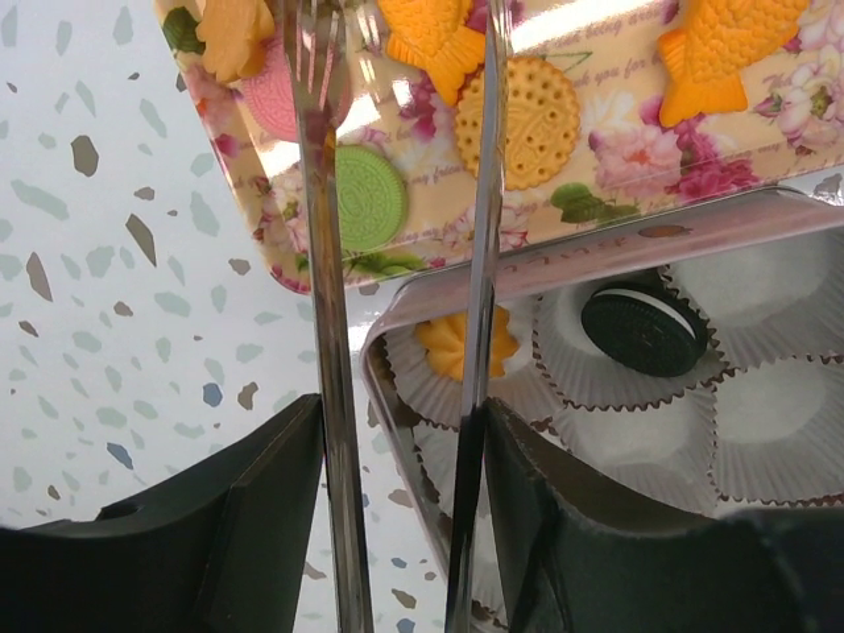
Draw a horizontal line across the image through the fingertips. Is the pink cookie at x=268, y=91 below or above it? above
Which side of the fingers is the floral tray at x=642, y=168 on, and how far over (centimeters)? right: 9.2
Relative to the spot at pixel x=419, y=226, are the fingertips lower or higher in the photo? lower
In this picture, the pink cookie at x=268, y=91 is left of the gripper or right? left
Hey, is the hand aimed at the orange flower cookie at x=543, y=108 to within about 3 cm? no
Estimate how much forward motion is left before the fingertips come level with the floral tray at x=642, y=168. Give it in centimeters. 9.7
